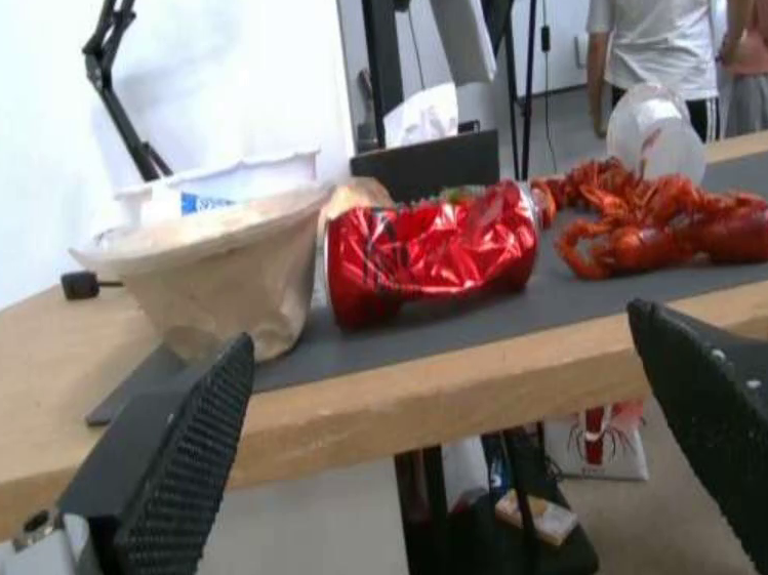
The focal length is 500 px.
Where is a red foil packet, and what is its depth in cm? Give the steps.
Pixel: (392, 256)
Endpoints: (327, 272), (537, 236)
Size in the image = √((537 − 327)² + (272 − 236)²) = 213 px
Physical size ≈ 12.5 cm
Distance from the camera = focal length × physical size / size in the image = 500 × 12.5 / 213 = 29.3 cm
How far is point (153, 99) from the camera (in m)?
0.803
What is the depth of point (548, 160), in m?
2.913
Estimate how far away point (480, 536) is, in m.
1.211
